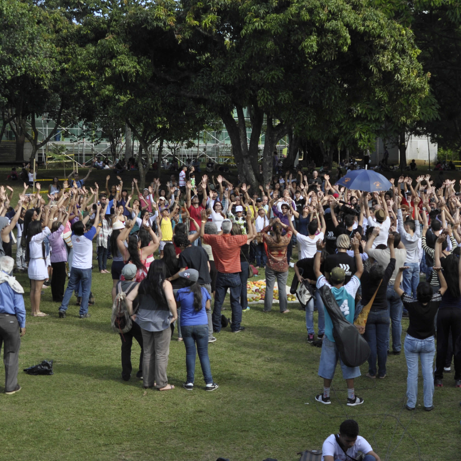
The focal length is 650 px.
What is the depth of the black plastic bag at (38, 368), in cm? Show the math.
Opposite edges: (23, 370), (52, 370)
Physical span ≈ 37.2 cm
Apparent span = 52 - 23 = 29 px
Depth = focal length × physical span / apparent span = 650 × 37.2 / 29 = 833.8 cm
